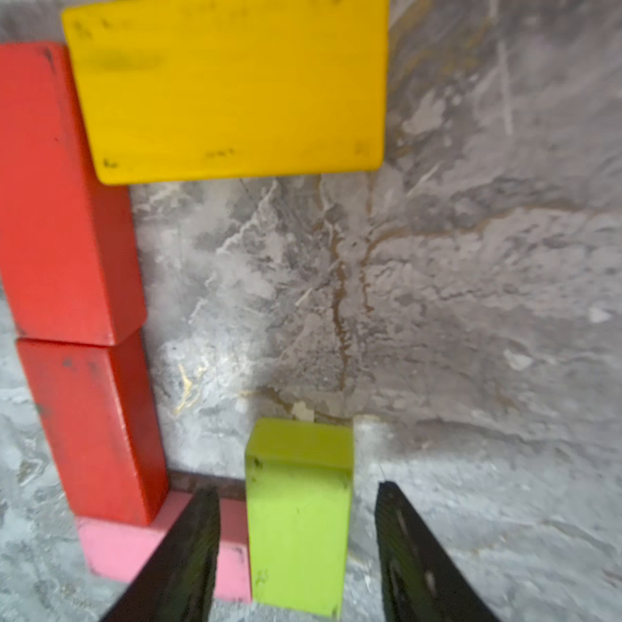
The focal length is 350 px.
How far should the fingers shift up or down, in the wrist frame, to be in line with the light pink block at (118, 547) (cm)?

down by 3.1 cm

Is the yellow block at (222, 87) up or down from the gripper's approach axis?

up

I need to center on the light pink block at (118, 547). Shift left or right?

left

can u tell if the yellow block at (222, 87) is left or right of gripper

left

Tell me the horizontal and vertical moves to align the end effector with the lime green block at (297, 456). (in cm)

left by 0.2 cm / up by 1.3 cm

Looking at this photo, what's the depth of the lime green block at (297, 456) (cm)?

about 9.3 cm

